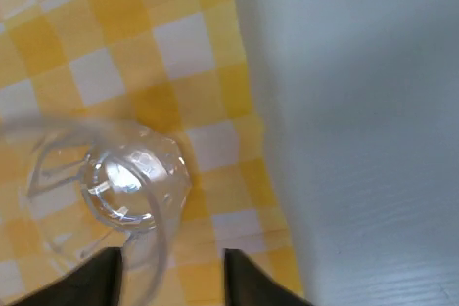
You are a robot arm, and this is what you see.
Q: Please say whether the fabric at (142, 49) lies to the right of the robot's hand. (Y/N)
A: N.
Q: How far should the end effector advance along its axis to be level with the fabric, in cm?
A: About 9.9 centimetres.
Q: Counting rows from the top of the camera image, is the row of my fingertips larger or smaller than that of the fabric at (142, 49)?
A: Larger.
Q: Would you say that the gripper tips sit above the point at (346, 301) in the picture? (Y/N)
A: Y.
